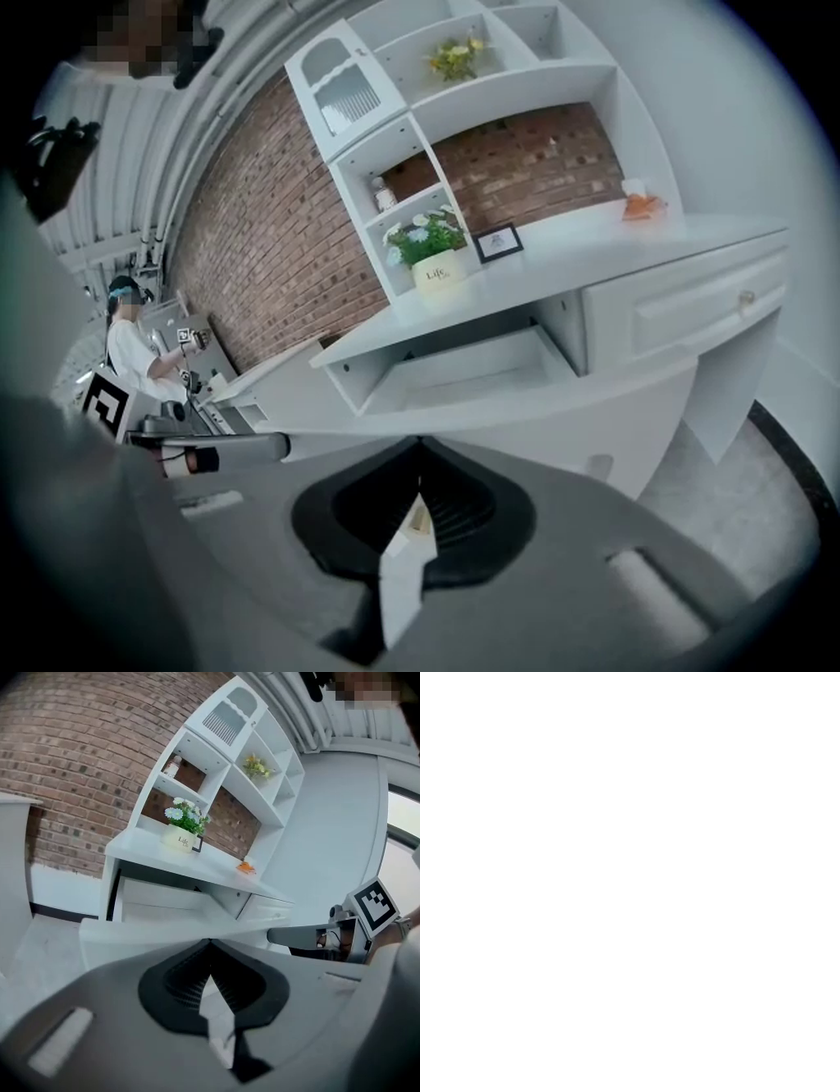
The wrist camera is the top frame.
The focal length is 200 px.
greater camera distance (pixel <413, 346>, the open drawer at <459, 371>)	pixel <413, 346>
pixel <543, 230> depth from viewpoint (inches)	23.8
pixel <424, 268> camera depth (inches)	16.9
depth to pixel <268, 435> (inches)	5.3
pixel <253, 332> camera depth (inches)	52.0
